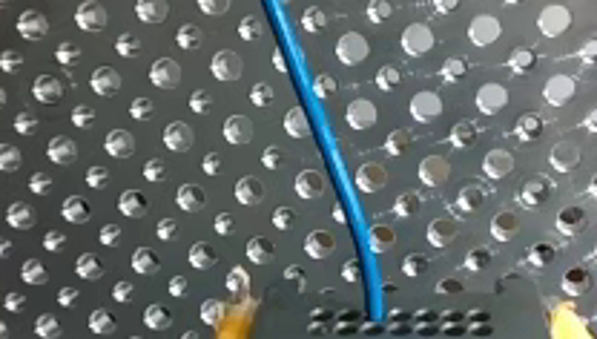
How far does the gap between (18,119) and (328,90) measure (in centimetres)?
10.4

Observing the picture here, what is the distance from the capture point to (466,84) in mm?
257

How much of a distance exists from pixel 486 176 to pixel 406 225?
30 mm

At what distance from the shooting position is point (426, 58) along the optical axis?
258 millimetres

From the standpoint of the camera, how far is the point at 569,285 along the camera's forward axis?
0.26 metres

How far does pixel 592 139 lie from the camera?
0.25 meters

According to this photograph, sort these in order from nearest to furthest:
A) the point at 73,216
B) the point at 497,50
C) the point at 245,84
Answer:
the point at 497,50, the point at 245,84, the point at 73,216

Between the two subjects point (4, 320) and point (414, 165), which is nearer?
point (414, 165)

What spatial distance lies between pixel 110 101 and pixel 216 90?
3.6cm

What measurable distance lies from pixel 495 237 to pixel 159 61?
0.388 ft

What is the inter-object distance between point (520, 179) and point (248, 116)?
87mm

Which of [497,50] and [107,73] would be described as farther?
[107,73]

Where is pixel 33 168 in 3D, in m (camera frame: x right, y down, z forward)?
(-0.087, 0.000, 0.297)

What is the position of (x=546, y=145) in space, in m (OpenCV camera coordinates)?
(0.074, -0.008, 0.255)

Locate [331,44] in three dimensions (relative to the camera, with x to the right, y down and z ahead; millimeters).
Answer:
(10, -38, 264)

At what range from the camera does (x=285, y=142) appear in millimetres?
274

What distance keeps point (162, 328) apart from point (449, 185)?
11.1 centimetres

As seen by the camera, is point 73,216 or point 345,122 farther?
point 73,216

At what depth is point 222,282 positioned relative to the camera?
0.951 ft

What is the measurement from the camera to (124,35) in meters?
0.28

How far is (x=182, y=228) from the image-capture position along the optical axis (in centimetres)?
28.9

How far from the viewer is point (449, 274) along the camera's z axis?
0.27 metres

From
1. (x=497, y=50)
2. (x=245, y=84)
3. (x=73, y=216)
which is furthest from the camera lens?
(x=73, y=216)
